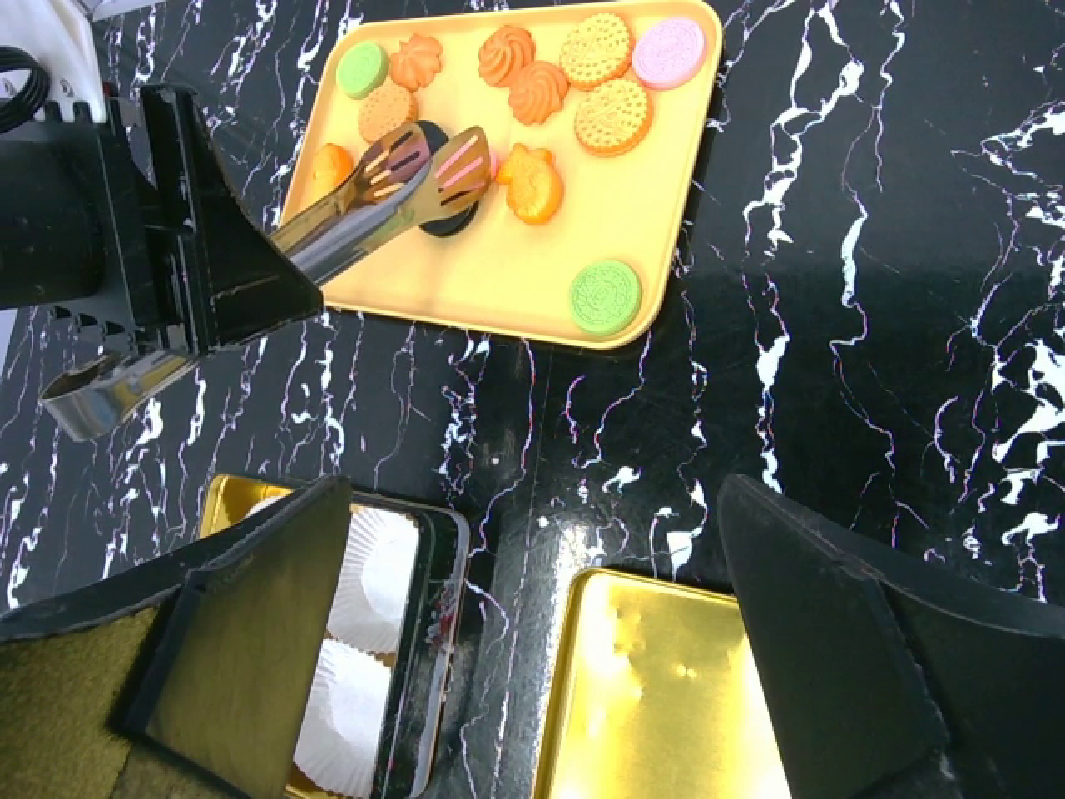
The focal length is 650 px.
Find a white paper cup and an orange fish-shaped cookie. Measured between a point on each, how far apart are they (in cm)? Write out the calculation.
White paper cup: pixel (383, 536), depth ≈ 39.7 cm
Orange fish-shaped cookie: pixel (530, 178), depth ≈ 40.1 cm
Gap in the image plane ≈ 23.7 cm
Depth gap = 40.1 - 39.7 = 0.4 cm
Total distance = √(gap in the image plane² + depth gap²) = √(23.7² + 0.4²) = 23.7 cm
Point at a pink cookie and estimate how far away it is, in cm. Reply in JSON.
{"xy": [671, 50], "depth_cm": 38.9}
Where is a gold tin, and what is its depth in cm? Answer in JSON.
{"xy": [656, 711], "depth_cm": 33.9}
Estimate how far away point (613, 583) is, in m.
0.359
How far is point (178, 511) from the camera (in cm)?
50.6
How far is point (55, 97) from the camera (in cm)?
22.5
